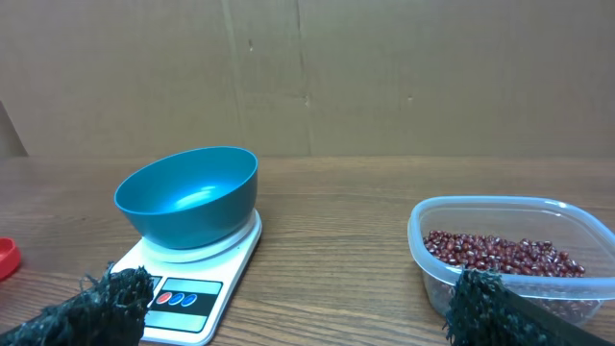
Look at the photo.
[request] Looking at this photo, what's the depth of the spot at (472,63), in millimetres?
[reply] 513 millimetres
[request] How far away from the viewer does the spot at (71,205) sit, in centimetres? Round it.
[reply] 56 centimetres
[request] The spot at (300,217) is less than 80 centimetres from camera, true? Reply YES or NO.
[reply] YES
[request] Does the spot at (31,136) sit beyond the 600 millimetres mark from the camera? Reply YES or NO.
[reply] YES
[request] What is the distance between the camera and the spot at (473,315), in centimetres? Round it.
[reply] 9 centimetres
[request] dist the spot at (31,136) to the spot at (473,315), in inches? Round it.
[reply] 43 inches
